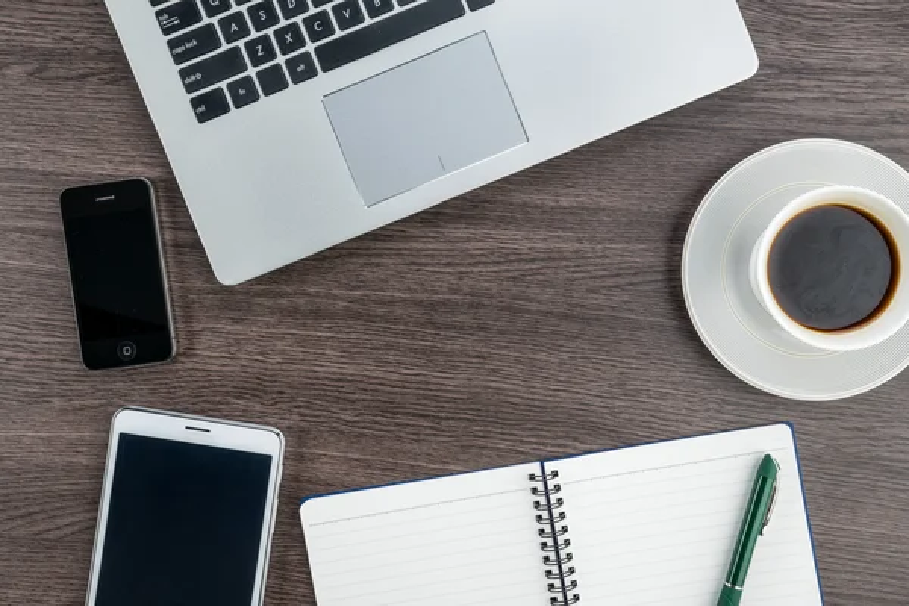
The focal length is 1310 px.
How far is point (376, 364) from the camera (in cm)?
79.8
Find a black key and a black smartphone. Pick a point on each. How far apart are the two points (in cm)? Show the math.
Black key: at (212, 70), depth: about 74.6 cm
Black smartphone: at (117, 274), depth: about 79.3 cm
Difference in the image plane: about 13.4 cm
Depth difference = 79.3 - 74.6 = 4.7 cm
Straight-line distance = sqrt(difference in the image plane^2 + depth difference^2) = sqrt(13.4^2 + 4.7^2) = 14.2 cm
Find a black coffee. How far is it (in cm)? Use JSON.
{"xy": [834, 268], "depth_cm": 75.4}
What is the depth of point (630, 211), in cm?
79.6
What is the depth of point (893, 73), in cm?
78.9
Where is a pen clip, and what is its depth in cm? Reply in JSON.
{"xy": [771, 499], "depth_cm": 78.5}
